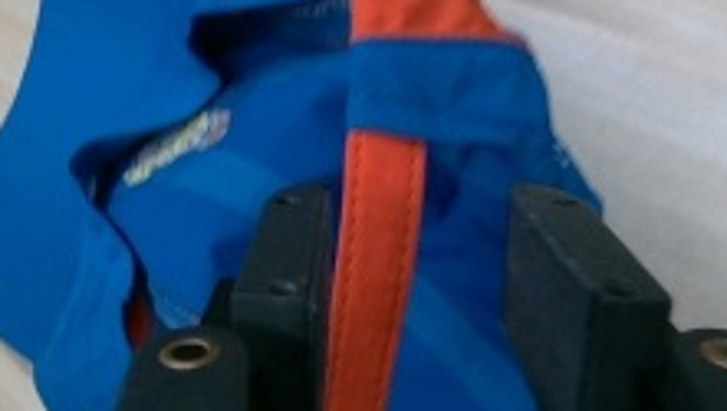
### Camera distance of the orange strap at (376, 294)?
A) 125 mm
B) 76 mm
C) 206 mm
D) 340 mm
A) 125 mm

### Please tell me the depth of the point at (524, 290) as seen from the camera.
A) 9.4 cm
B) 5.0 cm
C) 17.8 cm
A) 9.4 cm

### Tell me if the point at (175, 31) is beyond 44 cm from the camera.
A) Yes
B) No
B) No

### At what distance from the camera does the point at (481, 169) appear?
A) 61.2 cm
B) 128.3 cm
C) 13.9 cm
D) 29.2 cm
C) 13.9 cm

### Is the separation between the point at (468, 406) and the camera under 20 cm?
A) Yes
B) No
A) Yes

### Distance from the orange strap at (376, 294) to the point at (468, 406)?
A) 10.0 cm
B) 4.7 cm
B) 4.7 cm

